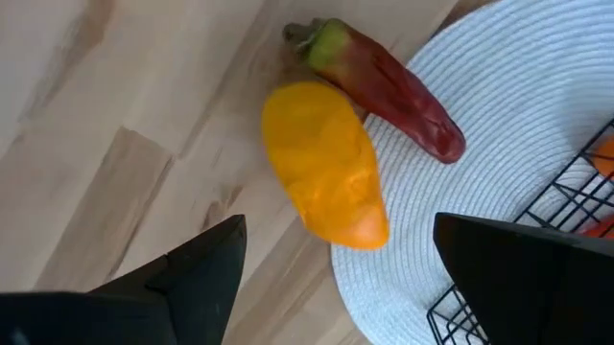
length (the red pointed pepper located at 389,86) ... 5 inches
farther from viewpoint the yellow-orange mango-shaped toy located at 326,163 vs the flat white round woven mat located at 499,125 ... the flat white round woven mat
